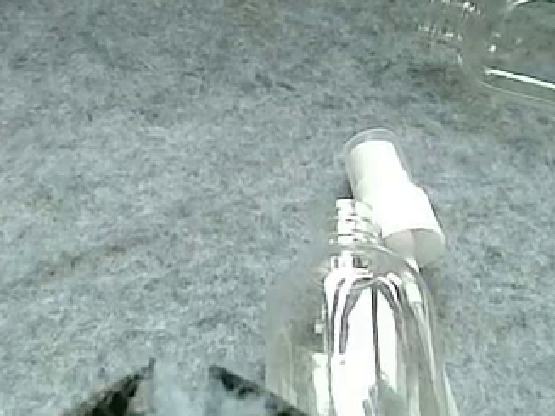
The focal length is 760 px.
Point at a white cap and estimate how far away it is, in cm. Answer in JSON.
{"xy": [381, 182], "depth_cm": 25.0}
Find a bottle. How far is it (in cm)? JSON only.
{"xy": [550, 41], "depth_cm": 33.1}
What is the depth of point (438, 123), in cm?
29.0
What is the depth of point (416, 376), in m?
0.216
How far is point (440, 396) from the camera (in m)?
0.216
